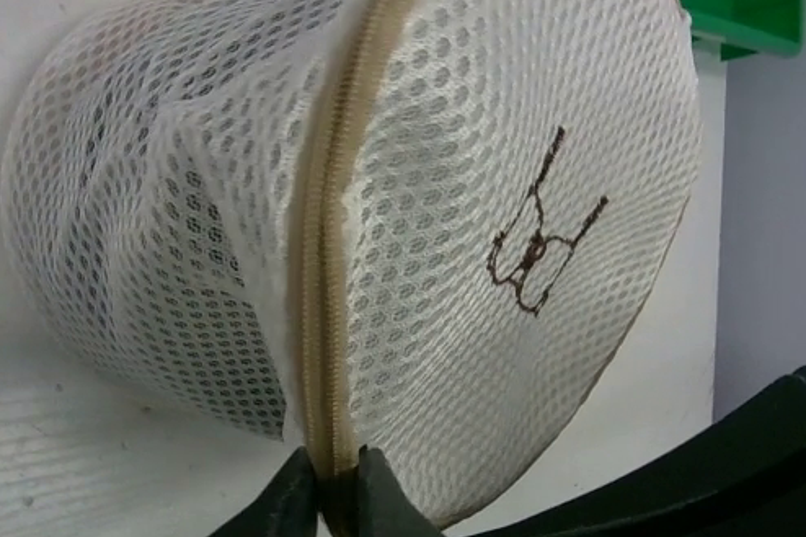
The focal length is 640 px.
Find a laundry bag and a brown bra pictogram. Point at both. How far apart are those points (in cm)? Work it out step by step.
Laundry bag: at (351, 208), depth ≈ 11.8 cm
Brown bra pictogram: at (540, 240), depth ≈ 16.0 cm
Difference in the image plane ≈ 4.6 cm
Depth difference = 16.0 - 11.8 = 4.2 cm
Total distance = √(difference in the image plane² + depth difference²) = √(4.6² + 4.2²) = 6.2 cm
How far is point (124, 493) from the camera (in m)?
0.240
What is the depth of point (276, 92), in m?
0.117
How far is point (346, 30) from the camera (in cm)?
11.4
